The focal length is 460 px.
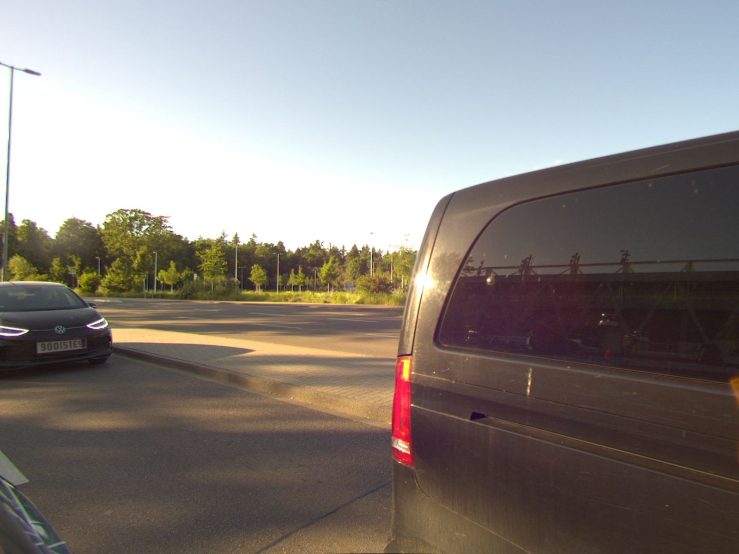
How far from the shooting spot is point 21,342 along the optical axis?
764 centimetres

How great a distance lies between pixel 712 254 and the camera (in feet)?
3.59

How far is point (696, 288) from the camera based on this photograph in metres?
1.08

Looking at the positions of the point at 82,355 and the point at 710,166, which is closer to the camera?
the point at 710,166

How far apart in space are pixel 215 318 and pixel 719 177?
72.0ft

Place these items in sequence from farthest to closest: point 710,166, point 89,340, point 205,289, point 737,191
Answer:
point 205,289
point 89,340
point 710,166
point 737,191

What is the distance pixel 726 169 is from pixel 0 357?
946cm

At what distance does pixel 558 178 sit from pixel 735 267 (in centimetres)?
50

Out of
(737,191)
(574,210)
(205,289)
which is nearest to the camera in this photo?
(737,191)

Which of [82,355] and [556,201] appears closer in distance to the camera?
[556,201]

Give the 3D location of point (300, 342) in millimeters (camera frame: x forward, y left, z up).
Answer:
(11602, 1710, -1600)

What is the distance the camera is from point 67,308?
885 cm

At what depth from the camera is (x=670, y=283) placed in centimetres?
113

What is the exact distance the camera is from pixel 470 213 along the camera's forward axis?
157 cm

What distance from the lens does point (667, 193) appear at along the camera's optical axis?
3.82ft

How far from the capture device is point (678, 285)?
1.13 metres

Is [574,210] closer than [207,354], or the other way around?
[574,210]

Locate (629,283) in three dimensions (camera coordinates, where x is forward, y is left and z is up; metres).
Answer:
(1.17, -0.68, -0.02)

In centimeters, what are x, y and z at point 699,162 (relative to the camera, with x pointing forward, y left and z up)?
(111, -81, 27)

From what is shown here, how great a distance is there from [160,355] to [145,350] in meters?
0.85

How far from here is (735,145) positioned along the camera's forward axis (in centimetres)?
110

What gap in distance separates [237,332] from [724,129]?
1479 centimetres

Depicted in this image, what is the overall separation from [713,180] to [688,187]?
8cm
